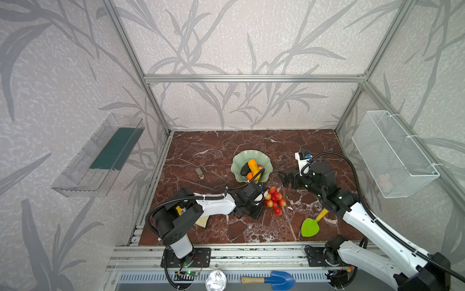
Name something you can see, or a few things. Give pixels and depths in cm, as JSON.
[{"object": "blue toy shovel wooden handle", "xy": [280, 280], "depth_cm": 70.6}, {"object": "silver metal can top", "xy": [215, 279], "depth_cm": 66.1}, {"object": "small grey block", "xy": [199, 172], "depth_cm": 98.6}, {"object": "green toy spatula yellow handle", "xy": [310, 227], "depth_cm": 83.4}]
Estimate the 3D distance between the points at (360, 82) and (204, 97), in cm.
88.6
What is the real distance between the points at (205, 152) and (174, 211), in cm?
65.2
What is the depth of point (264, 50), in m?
0.878
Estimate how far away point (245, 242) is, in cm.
80.1
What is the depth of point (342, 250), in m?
0.627
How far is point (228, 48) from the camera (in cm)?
86.8
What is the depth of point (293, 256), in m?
0.772
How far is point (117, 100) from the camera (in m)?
0.799
